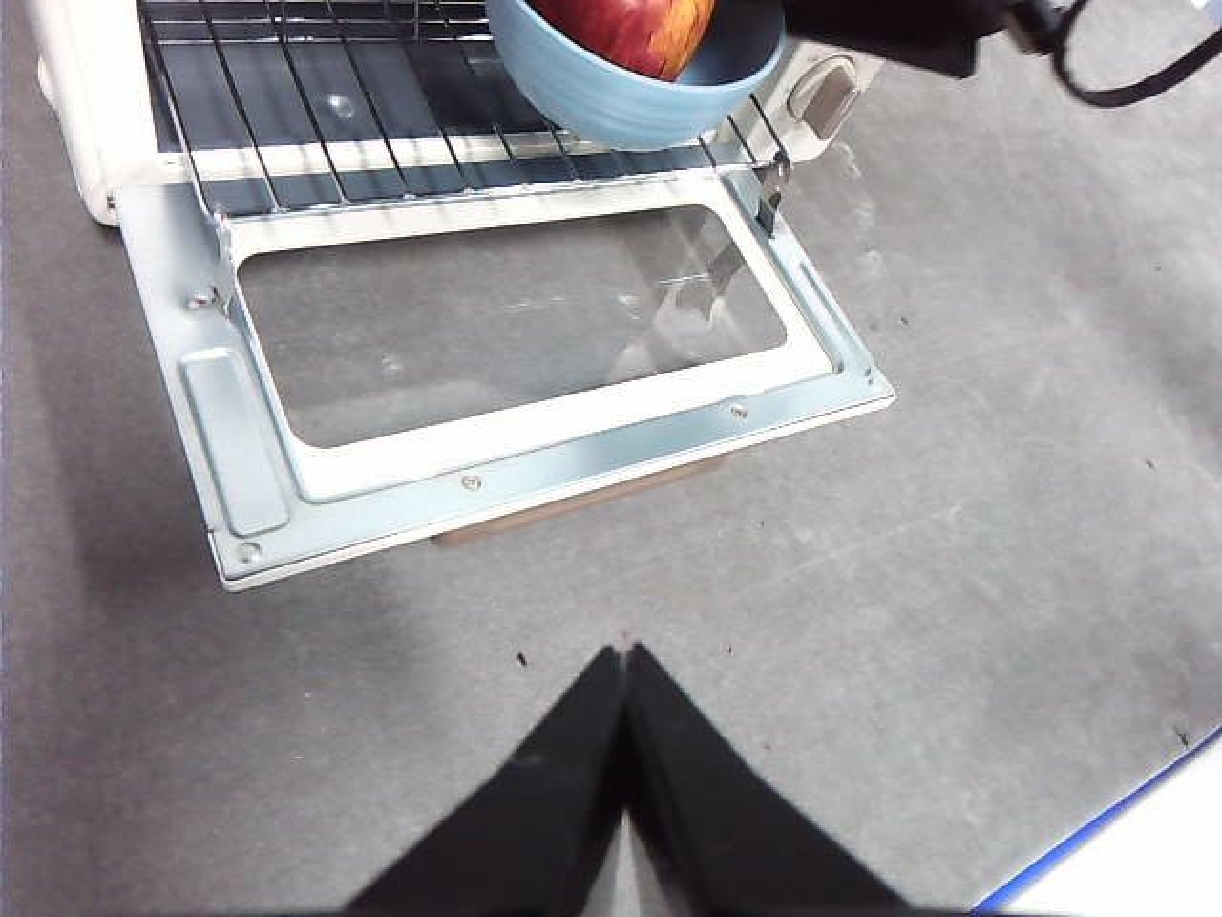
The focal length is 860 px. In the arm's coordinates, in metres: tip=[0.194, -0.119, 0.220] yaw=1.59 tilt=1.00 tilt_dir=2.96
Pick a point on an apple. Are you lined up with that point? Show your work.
Apple: pixel (646, 37)
Spot straight below the gripper: (448, 898)
Offset right in the image: about 0.026 m
Offset up in the image: about 0.272 m
Image right, in the arm's axes = (cos(yaw), sin(yaw)) = (cos(1.59), sin(1.59)) = (-0.019, 1.000)
Image up, in the arm's axes = (-sin(yaw), cos(yaw)) = (-1.000, -0.019)
Move = offset right * image right + offset up * image up = 0.026 * (-0.019, 1.000) + 0.272 * (-1.000, -0.019) = (-0.272, 0.021) m
New position = tip + move = (0.194, -0.119) + (-0.272, 0.021) = (-0.078, -0.098) m
Length of the move = sqrt((-0.272)^2 + 0.021^2) = 0.273 m
Lined up (within 0.02 m)? 0.273 >= 0.02, so no
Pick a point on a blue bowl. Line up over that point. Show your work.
Blue bowl: pixel (613, 106)
Spot straight below the gripper: (448, 898)
Offset right in the image: about 0.017 m
Offset up in the image: about 0.242 m
Image right, in the arm's axes = (cos(yaw), sin(yaw)) = (cos(1.59), sin(1.59)) = (-0.019, 1.000)
Image up, in the arm's axes = (-sin(yaw), cos(yaw)) = (-1.000, -0.019)
Move = offset right * image right + offset up * image up = 0.017 * (-0.019, 1.000) + 0.242 * (-1.000, -0.019) = (-0.242, 0.012) m
New position = tip + move = (0.194, -0.119) + (-0.242, 0.012) = (-0.048, -0.107) m
Length of the move = sqrt((-0.242)^2 + 0.012^2) = 0.242 m
Lined up already (within 0.02 m)? 0.242 >= 0.02, so no
